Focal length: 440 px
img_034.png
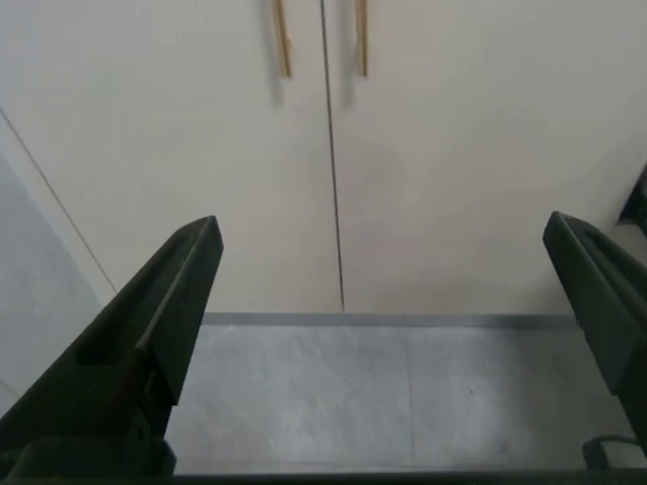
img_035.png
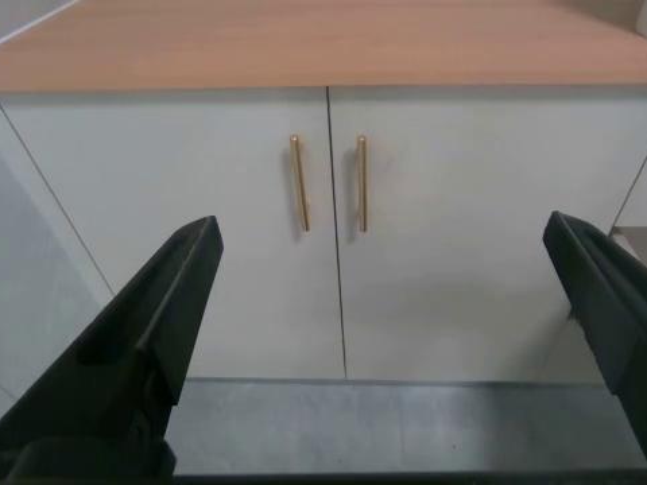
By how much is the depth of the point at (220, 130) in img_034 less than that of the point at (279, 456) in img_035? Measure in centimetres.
43.3 cm
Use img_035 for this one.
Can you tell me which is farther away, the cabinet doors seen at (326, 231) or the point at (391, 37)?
the cabinet doors seen at (326, 231)
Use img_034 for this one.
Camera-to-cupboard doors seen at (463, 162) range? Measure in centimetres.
58.6 cm
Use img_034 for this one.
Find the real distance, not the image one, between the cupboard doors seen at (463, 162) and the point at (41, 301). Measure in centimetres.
66.6 cm
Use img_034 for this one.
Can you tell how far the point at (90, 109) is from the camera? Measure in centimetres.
56.9 cm
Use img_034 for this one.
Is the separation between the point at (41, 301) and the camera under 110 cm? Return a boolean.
true
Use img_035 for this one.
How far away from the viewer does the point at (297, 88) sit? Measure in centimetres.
51.9 cm
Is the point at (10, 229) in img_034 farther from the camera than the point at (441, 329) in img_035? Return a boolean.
false
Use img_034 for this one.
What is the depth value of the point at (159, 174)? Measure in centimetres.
63.2 cm
